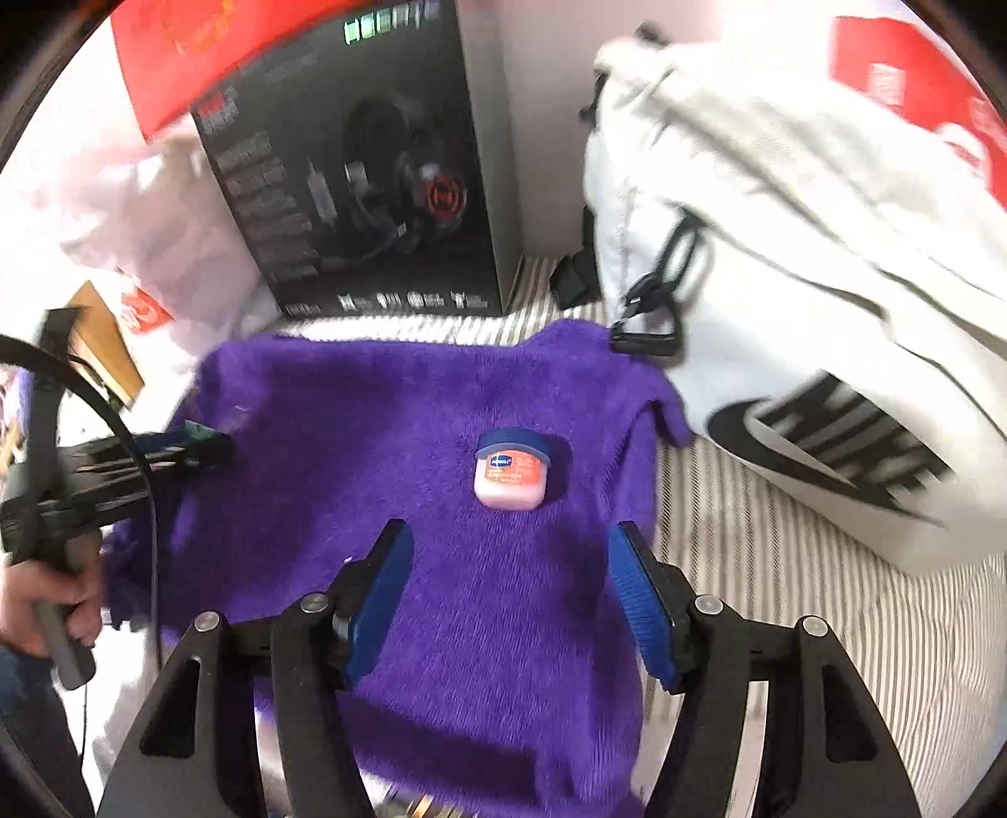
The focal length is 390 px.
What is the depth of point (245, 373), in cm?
24.6
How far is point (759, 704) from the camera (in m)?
0.12
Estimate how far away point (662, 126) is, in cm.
10.7
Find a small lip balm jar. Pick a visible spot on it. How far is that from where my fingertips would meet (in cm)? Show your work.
Where the fingertips would meet: at (514, 534), depth ≈ 12.9 cm
Small lip balm jar: at (511, 458), depth ≈ 17.8 cm
Forward = object depth − fingertip depth = 17.8 − 12.9 = 4.9 cm
Right of the fingertips ≈ -0.1 cm
Down from the fingertips ≈ -2.3 cm
Straight-line distance = √(forward² + right² + down²) = √(4.9² + (-0.1)² + (-2.3)²) = 5.4 cm
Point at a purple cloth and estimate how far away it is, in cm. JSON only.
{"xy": [501, 697], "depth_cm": 13.4}
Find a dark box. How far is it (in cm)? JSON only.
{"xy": [362, 151], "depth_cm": 17.5}
